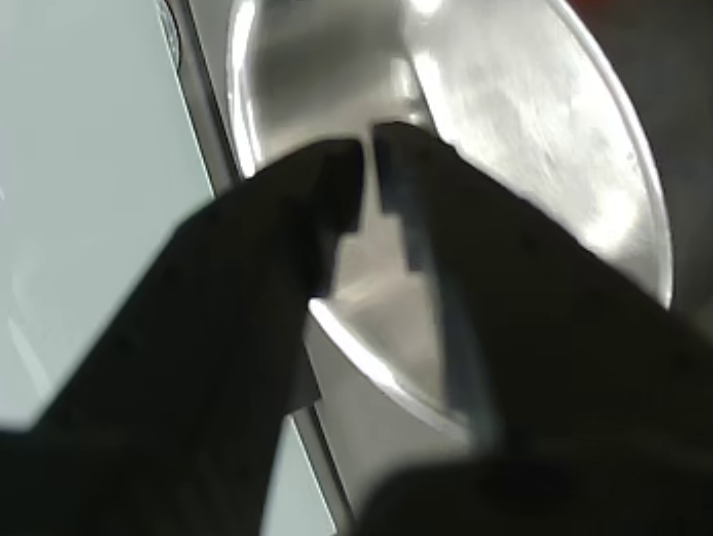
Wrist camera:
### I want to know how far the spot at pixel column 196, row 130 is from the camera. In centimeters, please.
63.3

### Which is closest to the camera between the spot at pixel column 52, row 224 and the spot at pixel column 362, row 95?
spot at pixel column 362, row 95

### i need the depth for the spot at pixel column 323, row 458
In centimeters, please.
69.3

